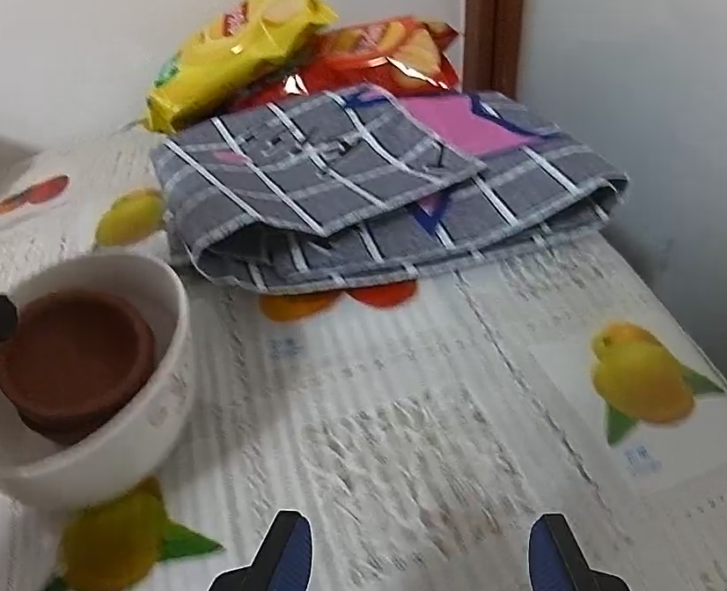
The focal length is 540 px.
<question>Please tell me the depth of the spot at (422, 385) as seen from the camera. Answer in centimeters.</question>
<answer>23.7cm</answer>
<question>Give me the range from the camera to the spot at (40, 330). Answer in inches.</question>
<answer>8.3in</answer>
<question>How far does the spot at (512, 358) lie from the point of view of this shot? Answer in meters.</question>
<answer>0.243m</answer>
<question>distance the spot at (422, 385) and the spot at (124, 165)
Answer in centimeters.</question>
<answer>35.9cm</answer>
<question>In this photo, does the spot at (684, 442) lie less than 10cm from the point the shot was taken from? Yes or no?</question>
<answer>No</answer>
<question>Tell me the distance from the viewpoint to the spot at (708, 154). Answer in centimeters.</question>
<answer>34.7cm</answer>
